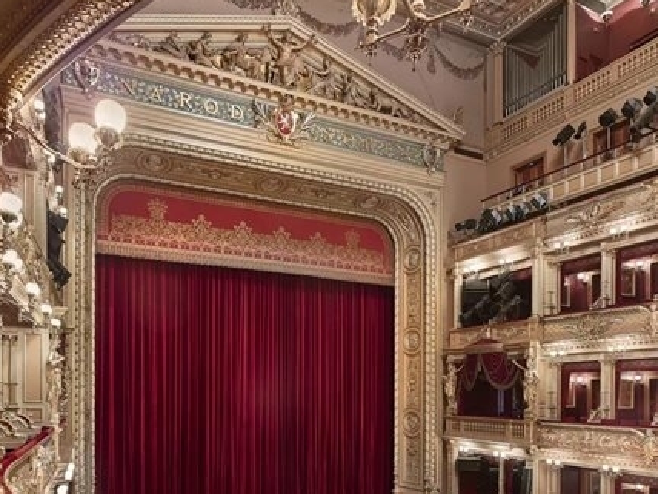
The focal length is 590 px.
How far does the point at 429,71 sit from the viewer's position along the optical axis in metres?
14.0

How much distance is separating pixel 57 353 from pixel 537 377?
8.27 m

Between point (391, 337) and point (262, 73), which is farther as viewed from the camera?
point (391, 337)

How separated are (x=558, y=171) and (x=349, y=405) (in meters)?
6.76

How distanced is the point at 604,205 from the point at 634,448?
3.93m

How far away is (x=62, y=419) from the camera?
8.75m

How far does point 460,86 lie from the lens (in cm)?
1444

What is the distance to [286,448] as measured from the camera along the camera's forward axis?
12707 mm

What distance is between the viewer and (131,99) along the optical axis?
979 cm

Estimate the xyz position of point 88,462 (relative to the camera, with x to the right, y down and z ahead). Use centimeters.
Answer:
(-393, 352, 923)

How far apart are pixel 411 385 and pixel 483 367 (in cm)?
183

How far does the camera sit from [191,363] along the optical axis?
1199cm

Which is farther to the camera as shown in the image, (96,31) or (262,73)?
(262,73)

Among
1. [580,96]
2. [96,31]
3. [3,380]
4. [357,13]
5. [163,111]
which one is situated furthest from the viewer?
[580,96]

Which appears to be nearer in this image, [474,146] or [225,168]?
[225,168]

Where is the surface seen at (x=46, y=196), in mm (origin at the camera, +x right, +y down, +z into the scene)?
(-3981, -714, 8008)

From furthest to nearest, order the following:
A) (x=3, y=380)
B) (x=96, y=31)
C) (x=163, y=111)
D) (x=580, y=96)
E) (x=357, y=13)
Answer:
(x=580, y=96)
(x=163, y=111)
(x=3, y=380)
(x=357, y=13)
(x=96, y=31)

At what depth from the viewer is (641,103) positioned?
10733mm

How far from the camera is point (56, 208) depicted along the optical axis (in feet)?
27.7

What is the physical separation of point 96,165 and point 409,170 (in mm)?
9612

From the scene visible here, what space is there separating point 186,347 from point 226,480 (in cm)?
287

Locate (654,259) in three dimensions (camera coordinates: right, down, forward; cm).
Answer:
(527, 21, 992)

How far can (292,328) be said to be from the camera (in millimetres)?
13267
